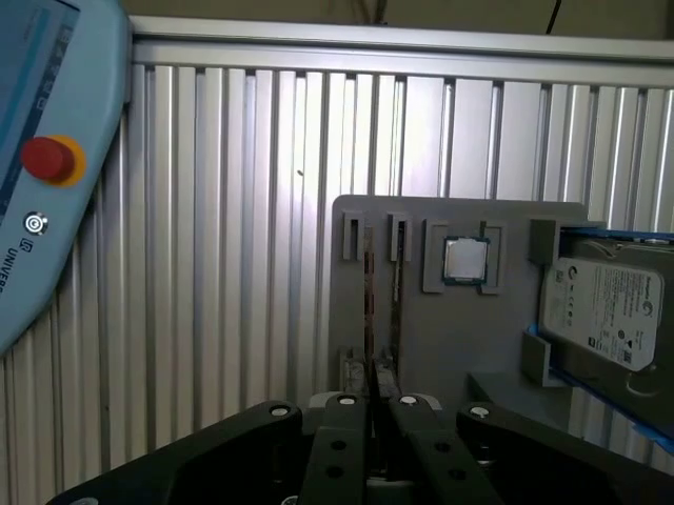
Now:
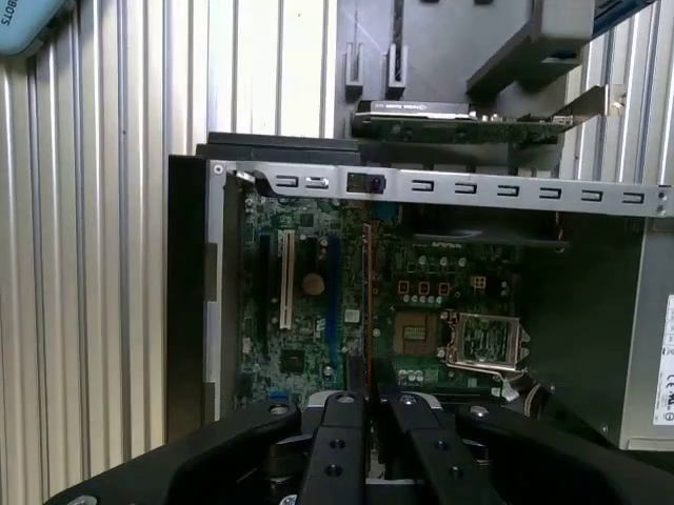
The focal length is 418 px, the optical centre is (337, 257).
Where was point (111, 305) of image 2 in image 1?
out of view
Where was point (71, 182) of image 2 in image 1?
[49, 466]
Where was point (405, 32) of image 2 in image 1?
[403, 325]
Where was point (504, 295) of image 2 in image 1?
out of view
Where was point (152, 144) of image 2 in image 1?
[135, 430]
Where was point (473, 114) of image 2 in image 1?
hidden
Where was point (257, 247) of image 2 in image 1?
out of view
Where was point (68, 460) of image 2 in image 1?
out of view
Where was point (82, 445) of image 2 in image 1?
out of view
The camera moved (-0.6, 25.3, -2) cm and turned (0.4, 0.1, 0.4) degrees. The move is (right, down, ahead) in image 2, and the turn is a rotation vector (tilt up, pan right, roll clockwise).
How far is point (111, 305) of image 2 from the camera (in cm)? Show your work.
Match in image 1: out of view, so can't triangulate
Estimated depth ~ 38.7 cm
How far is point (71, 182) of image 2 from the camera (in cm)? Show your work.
Match in image 1: (49, 466)
Lens distortion: small
With the camera's turn undone = (49, 466) rotated by (-0.4, -0.1, -0.4) degrees = (48, 472)
Parallax in y = 472 - 182 = 290 px
Pixels from centre = 472 - 257 = 215 px
Depth = (focal length * move down - pixels from centre * move ahead) / parallax = (418 * 25.3 - 215 * (-2)) / 290 = (10575.4 - (-430)) / 290 = 11005.4 / 290 = 37.9 cm
